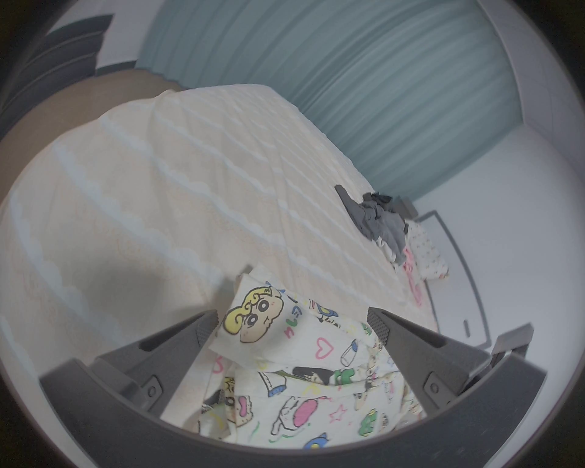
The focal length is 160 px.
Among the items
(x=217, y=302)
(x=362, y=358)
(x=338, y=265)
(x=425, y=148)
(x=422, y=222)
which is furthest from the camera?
(x=422, y=222)

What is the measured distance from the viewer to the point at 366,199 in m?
0.704

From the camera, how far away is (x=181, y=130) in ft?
0.581

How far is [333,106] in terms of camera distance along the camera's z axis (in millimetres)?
1052

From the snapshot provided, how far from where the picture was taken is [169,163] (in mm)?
145

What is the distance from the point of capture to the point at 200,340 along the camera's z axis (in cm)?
6.8

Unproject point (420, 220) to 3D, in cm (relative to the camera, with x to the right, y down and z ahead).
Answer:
(150.6, -16.4, 152.1)

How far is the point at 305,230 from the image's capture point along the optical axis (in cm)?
26.1

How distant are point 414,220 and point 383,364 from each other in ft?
6.391

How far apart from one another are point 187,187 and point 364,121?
1.540m

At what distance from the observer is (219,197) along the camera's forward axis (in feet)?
0.575

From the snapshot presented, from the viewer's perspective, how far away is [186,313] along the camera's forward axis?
10.0cm

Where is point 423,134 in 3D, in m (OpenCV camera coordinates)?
(1.283, -0.973, 1.092)

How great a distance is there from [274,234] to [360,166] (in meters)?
1.618

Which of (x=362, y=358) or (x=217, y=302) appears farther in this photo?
(x=362, y=358)

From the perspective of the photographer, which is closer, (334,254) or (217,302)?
(217,302)

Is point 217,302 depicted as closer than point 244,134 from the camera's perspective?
Yes

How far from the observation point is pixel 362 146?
1303 mm

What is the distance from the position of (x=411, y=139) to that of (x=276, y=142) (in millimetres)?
1607

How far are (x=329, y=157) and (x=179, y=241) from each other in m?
0.694

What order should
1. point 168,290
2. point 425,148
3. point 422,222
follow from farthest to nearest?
point 422,222 > point 425,148 > point 168,290

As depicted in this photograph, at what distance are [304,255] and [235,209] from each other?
115mm

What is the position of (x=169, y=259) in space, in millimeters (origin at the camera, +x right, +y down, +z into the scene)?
(-101, 21, 109)
